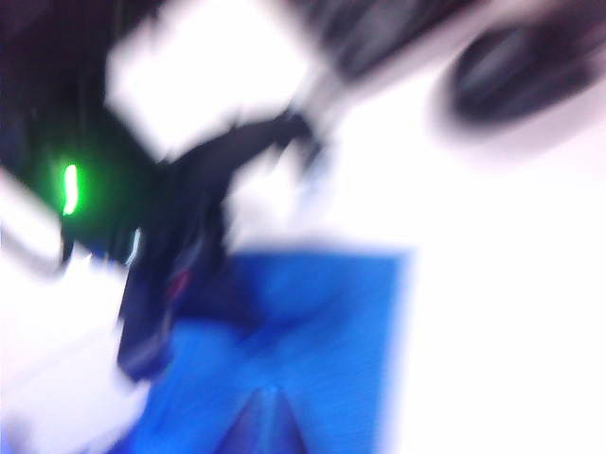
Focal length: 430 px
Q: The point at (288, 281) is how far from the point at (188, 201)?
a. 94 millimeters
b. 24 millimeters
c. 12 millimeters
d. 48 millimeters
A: a
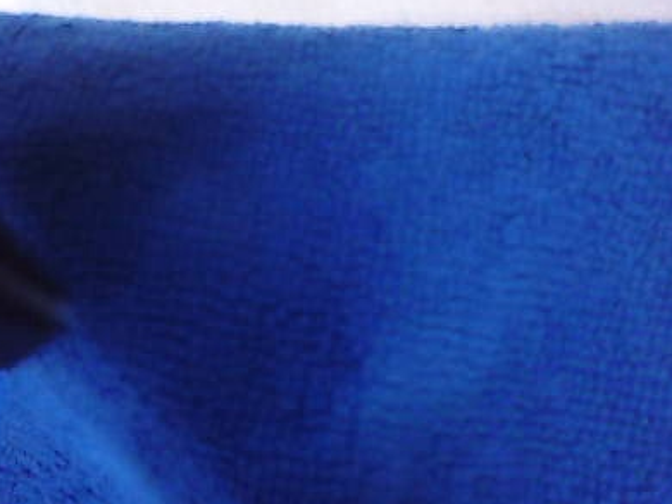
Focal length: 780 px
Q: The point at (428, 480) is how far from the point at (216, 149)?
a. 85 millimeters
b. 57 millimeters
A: b
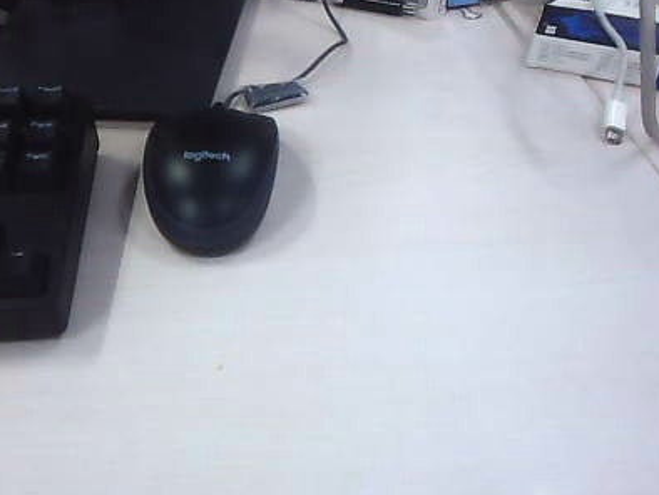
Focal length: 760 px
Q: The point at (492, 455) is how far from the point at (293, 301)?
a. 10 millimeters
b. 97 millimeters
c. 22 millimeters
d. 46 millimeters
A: b
